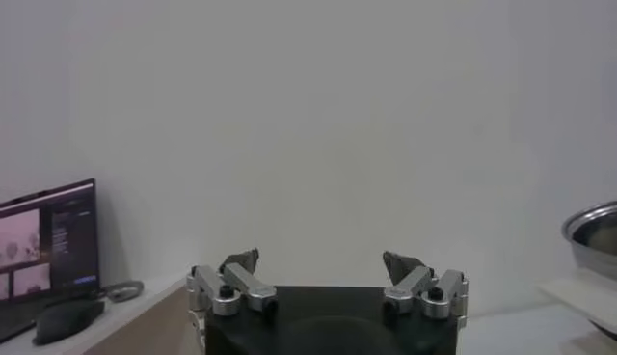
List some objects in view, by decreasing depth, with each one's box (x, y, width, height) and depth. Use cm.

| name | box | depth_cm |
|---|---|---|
| laptop | [0, 179, 100, 163] | 71.2 |
| black computer mouse | [33, 300, 71, 45] | 43.5 |
| metal bowl | [562, 201, 55, 80] | 33.8 |
| white board | [540, 269, 77, 65] | 24.6 |

